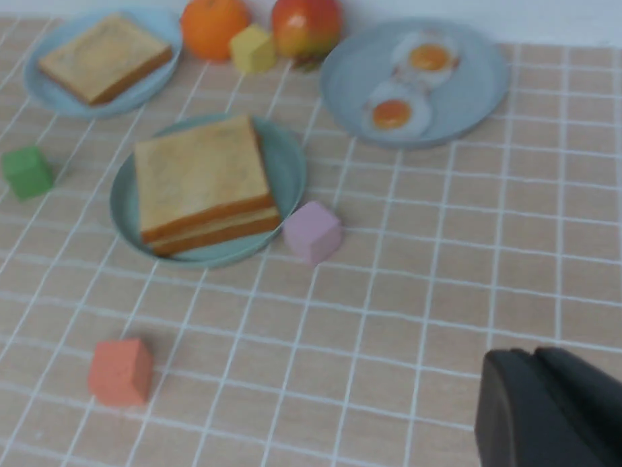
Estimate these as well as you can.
i need the depth for the point at (298, 349)
Give it in inches. Leave out the unit. Answer: 18.9
Quick one: depth of the point at (501, 333)? Give it in inches. Leave out the unit. Answer: 18.5
Give a pixel on a red-orange cube, and its distance along the optical axis in inches. Write 'NOT_FOUND' for anything that's not in the picture. Answer: (120, 372), 17.6 inches
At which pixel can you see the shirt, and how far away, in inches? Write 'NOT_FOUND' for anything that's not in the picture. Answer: NOT_FOUND
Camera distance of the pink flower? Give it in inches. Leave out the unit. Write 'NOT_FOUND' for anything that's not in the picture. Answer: NOT_FOUND
